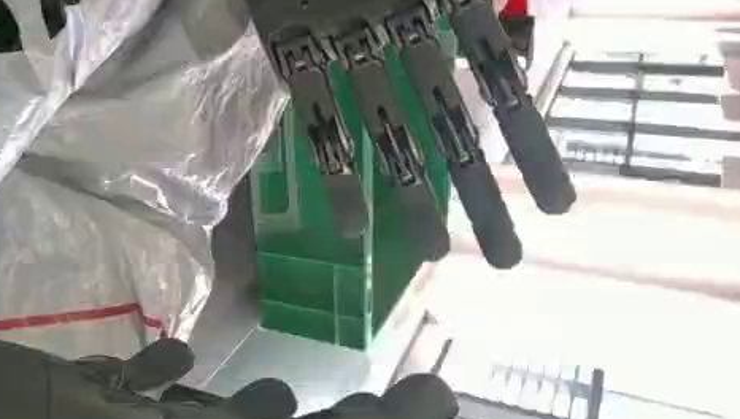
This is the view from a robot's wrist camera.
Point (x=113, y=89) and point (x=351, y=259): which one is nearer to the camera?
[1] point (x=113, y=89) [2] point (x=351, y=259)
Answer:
[1] point (x=113, y=89)
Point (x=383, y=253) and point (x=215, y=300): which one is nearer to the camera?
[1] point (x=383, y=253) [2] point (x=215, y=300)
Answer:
[2] point (x=215, y=300)
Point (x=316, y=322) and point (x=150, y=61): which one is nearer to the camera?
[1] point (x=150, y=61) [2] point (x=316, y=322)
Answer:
[1] point (x=150, y=61)
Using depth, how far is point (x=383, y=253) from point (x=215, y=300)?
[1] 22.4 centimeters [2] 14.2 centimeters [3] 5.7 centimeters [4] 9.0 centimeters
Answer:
[1] 22.4 centimeters
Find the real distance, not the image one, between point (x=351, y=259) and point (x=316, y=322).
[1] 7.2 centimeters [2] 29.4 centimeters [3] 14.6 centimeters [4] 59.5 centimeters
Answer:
[1] 7.2 centimeters
